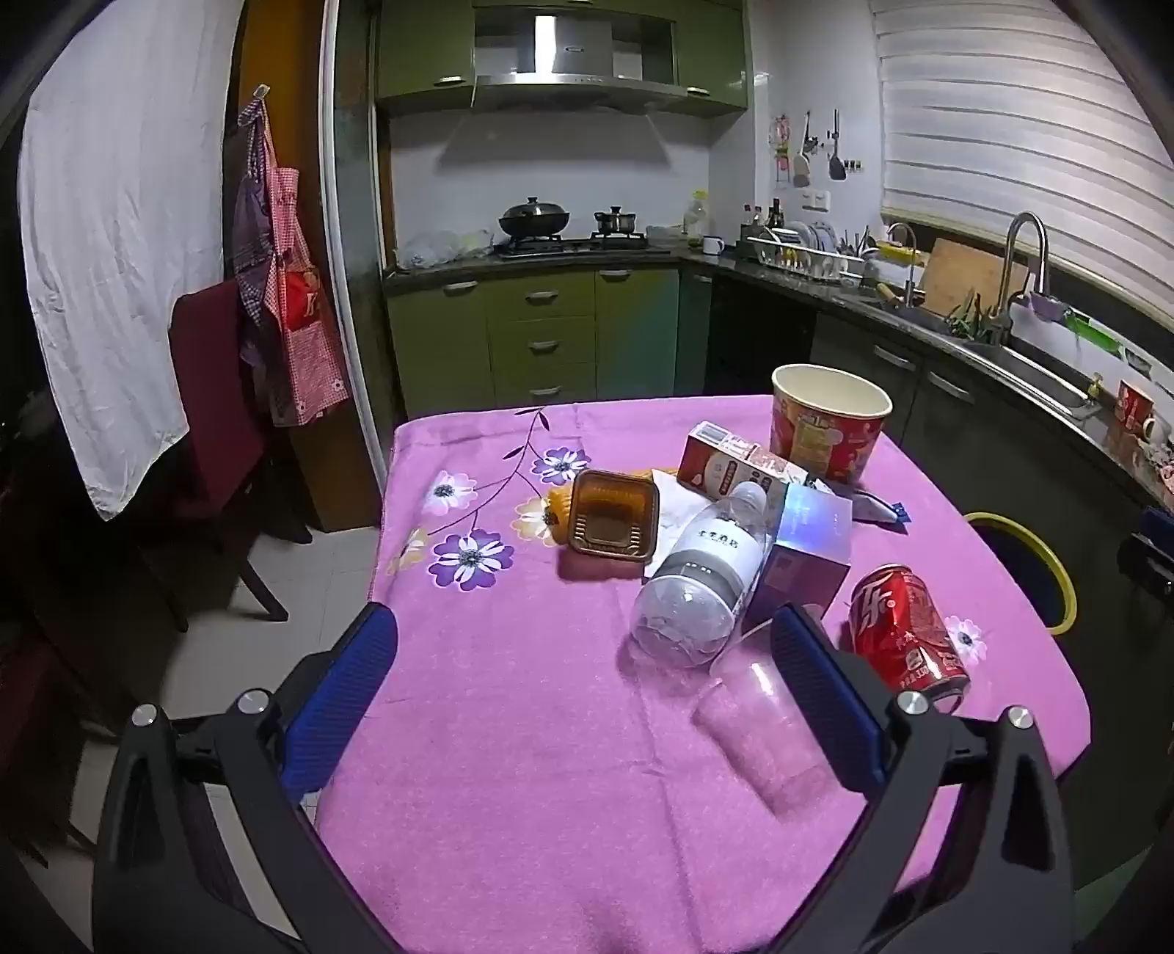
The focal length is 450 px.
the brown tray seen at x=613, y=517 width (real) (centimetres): 7.3
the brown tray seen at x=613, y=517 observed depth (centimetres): 37.9
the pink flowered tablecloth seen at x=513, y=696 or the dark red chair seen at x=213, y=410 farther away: dark red chair
